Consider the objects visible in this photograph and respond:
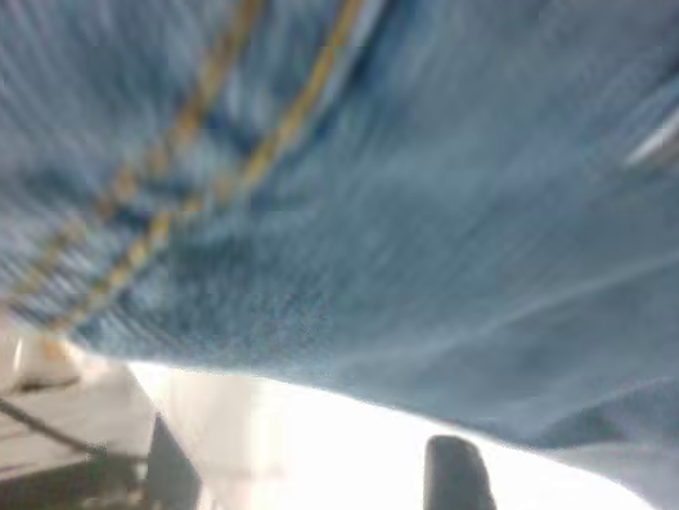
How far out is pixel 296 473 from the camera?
0.393 meters

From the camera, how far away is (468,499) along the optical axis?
103mm

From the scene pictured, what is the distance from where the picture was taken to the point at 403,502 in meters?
0.338

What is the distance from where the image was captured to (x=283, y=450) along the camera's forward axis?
1.310 ft

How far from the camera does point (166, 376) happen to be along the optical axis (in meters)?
0.485

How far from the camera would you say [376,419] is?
1.135 ft

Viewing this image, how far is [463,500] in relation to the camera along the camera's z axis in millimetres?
102

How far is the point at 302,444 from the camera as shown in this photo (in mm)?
387

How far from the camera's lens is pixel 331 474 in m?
0.372
